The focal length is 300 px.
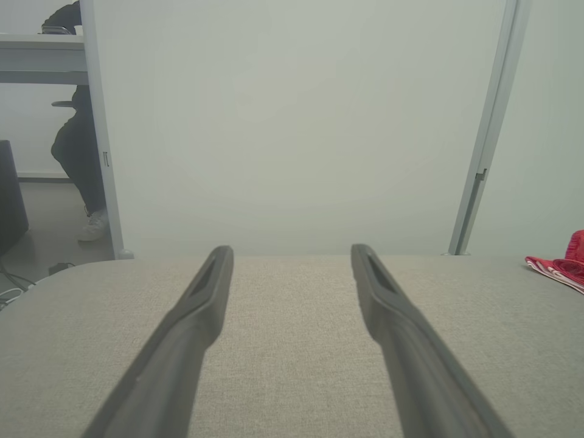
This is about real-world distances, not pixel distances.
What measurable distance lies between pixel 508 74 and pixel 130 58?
36.88 inches

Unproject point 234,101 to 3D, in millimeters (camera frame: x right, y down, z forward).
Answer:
(-136, -278, 721)

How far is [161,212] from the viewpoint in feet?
2.59

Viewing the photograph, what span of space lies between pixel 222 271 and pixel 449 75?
87.7 centimetres

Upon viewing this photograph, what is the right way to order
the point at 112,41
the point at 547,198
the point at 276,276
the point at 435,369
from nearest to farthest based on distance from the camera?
the point at 435,369 → the point at 276,276 → the point at 112,41 → the point at 547,198

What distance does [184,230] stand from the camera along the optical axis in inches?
31.95

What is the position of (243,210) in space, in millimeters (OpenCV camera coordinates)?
(-130, -21, 812)

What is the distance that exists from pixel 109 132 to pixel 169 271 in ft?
1.48

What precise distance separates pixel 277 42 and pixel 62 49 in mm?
568

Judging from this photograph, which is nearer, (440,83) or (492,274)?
(492,274)

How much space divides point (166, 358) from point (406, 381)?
0.170ft

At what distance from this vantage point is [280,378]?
27.5cm

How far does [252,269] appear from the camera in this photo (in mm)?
483

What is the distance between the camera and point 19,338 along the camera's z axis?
12.43 inches

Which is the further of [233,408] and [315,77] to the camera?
[315,77]

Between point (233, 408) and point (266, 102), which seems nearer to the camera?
point (233, 408)

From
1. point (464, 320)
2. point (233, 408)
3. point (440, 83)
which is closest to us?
point (233, 408)

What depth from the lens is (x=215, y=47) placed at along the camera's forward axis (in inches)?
26.60

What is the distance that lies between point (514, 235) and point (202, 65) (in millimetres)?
1031

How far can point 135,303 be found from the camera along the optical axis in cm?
37.8

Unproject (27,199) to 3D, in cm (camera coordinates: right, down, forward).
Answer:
(-187.4, -13.7, 208.9)

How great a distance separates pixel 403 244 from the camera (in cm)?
89.5

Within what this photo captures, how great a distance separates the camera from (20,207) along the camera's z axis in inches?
59.68
